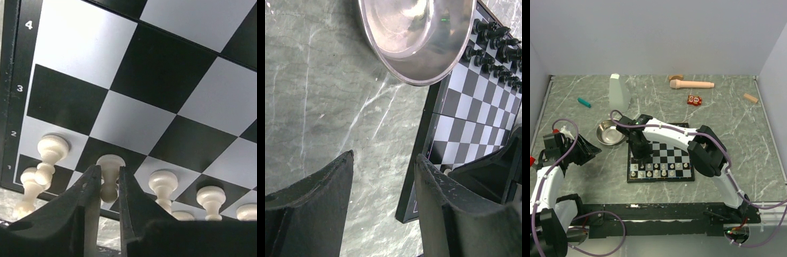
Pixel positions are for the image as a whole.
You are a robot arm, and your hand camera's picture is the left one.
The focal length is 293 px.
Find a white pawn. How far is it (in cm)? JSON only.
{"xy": [109, 163], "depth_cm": 15.1}
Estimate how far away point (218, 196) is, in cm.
16.1
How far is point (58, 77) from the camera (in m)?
0.12
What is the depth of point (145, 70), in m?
0.11
